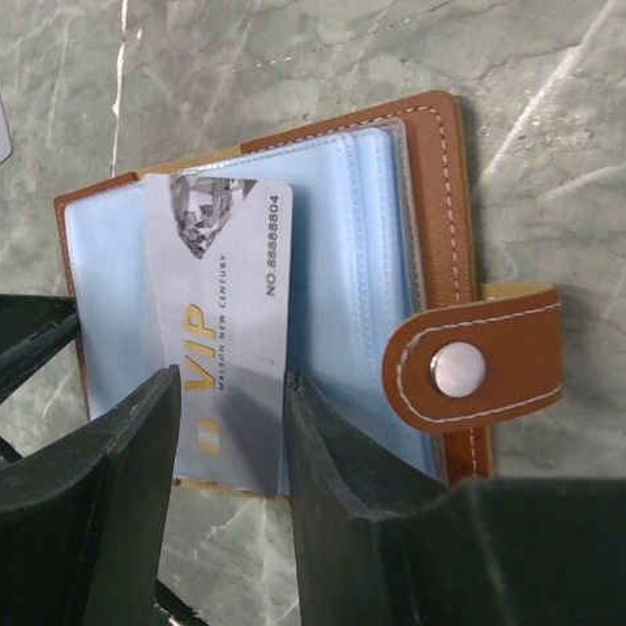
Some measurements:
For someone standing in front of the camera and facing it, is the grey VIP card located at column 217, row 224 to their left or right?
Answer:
right
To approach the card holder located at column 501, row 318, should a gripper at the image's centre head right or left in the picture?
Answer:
right
